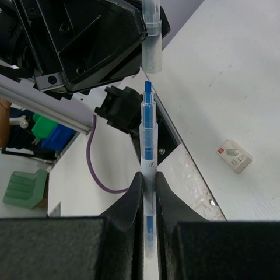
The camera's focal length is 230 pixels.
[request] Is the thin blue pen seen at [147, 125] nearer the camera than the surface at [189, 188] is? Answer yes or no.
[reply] yes
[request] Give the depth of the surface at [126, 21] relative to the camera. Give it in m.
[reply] That's 0.106 m.
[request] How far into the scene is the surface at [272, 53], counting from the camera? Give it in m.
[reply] Maybe 0.391 m.
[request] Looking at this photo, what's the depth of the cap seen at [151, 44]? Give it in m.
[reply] I'd say 0.106 m.
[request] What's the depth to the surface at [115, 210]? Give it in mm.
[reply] That's 84 mm.
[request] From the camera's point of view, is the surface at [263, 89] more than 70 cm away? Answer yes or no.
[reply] no
